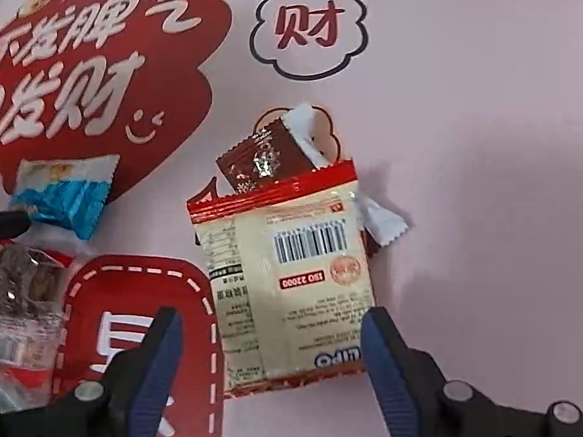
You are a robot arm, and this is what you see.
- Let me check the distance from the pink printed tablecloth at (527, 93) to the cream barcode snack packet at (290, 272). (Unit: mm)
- Roughly 169 millimetres.
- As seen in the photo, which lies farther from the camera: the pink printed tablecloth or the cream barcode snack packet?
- The pink printed tablecloth.
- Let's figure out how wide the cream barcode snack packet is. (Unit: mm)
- Roughly 57 millimetres.
